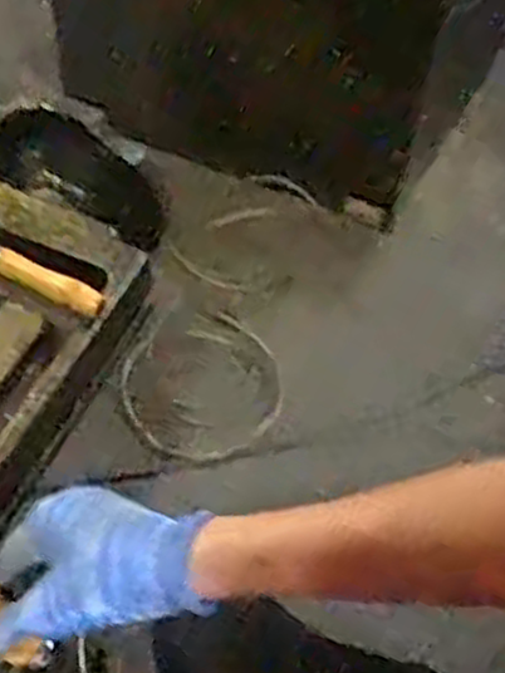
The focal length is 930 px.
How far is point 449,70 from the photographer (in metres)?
1.58

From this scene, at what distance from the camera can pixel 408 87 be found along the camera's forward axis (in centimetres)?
161.1

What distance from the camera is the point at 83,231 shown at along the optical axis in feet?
2.04

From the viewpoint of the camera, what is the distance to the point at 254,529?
46.3cm

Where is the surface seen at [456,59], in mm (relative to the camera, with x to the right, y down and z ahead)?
(314, -427, 1541)

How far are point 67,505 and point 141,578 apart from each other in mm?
55

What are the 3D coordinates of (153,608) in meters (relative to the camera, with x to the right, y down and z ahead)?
(-0.049, 0.135, 0.449)

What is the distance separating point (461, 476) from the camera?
1.486 feet

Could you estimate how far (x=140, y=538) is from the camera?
0.46 metres

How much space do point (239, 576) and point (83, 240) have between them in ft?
0.89

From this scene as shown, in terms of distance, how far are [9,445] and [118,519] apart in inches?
3.81

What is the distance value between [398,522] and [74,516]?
162mm

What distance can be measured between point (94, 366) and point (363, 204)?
50.72 inches

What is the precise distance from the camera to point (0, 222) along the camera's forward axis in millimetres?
628

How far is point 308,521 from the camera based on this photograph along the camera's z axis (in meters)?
0.46

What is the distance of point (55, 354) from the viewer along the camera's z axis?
566 millimetres

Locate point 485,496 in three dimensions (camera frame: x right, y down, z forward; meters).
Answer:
(0.108, 0.076, 0.441)
